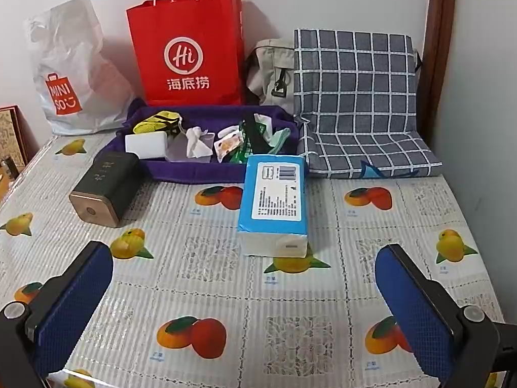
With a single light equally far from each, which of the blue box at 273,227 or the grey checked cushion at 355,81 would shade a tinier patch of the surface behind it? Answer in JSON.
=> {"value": "the blue box"}
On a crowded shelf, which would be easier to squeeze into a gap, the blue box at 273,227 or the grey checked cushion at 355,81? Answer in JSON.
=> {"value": "the blue box"}
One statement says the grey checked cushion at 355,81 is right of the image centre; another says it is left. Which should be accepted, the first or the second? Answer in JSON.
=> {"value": "the first"}
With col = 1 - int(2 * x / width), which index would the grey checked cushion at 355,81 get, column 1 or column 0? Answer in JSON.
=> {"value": "column 0"}
